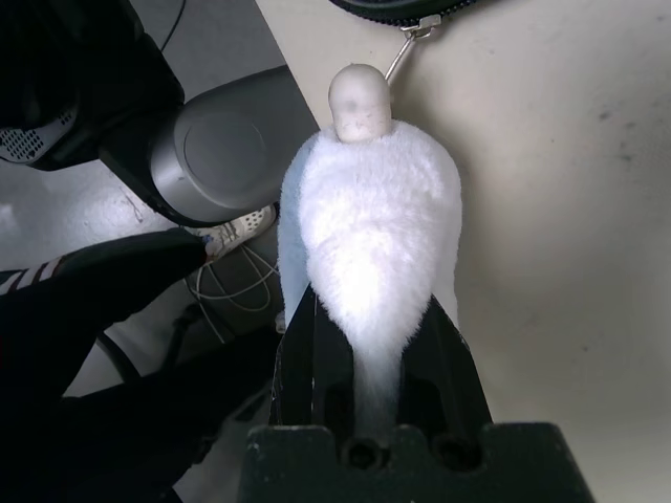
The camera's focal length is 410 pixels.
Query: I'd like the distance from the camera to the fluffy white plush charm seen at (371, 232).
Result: approx. 0.096m
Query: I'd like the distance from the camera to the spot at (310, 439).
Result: approx. 0.061m
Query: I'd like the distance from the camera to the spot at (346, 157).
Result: approx. 0.104m
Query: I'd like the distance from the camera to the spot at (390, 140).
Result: approx. 0.106m
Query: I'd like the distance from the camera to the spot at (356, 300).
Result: approx. 0.093m
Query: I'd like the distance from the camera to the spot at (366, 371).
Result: approx. 0.089m
